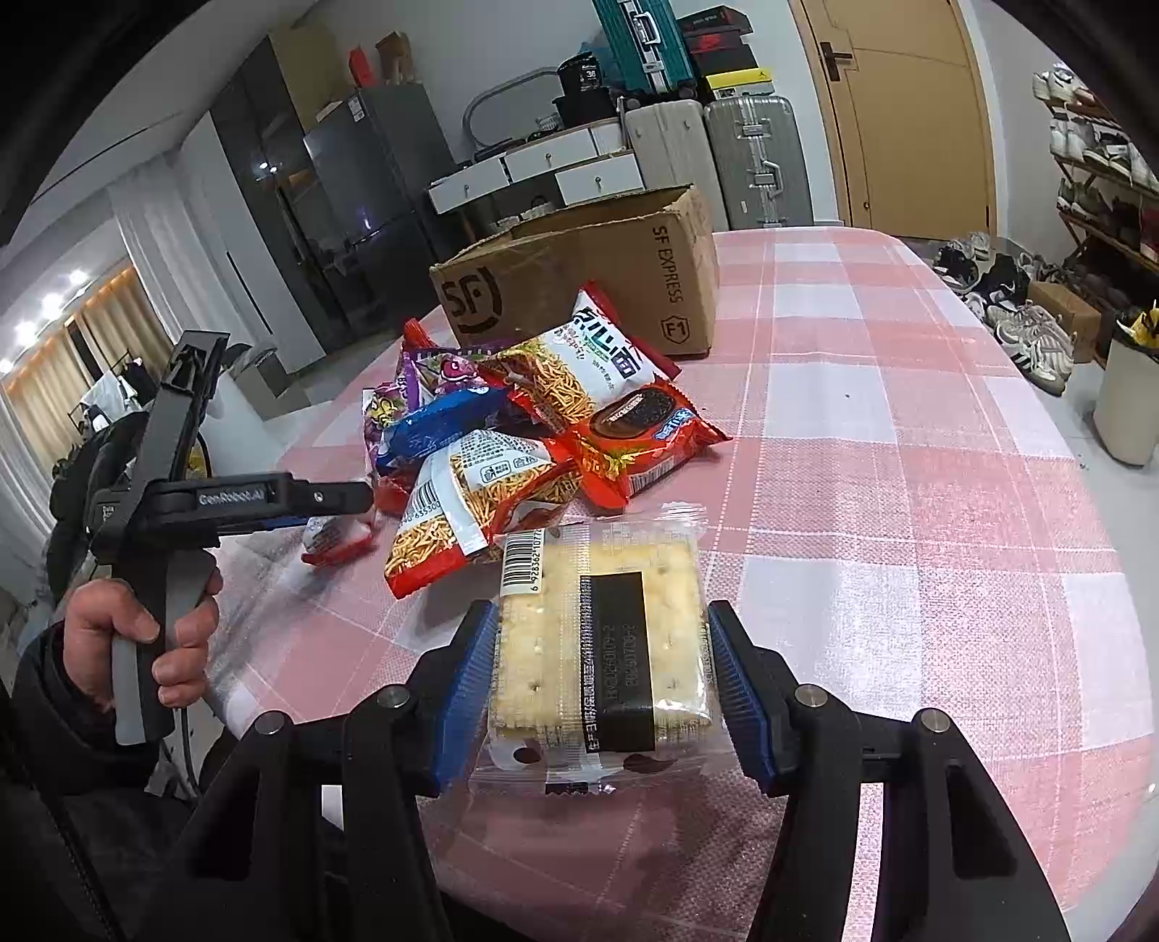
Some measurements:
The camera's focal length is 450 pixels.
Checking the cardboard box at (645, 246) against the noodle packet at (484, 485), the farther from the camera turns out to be the cardboard box.
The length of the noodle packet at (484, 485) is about 0.089 m.
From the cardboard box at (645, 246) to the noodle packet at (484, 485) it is 0.201 m.
